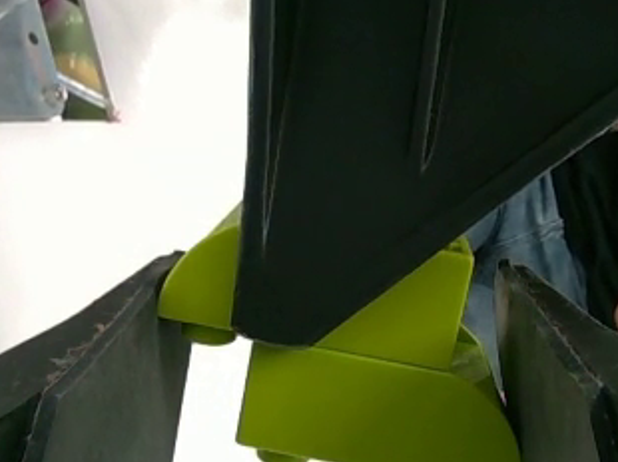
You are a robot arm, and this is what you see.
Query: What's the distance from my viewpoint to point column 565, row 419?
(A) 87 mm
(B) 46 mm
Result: (A) 87 mm
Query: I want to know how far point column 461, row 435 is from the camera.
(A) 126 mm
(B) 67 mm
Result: (A) 126 mm
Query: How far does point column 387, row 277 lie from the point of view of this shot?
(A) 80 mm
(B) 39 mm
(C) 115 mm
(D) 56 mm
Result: (C) 115 mm
